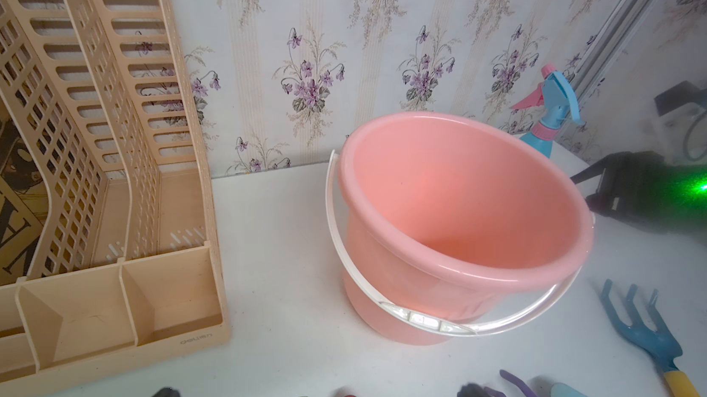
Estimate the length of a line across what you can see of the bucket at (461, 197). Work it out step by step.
True size ≈ 22.1 cm
Edges: (442, 114), (480, 335)
Size in the image = sqrt((480 - 442)^2 + (335 - 114)^2) = 224 px
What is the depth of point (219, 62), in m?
0.418
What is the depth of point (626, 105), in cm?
63.1
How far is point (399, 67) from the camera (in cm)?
52.7
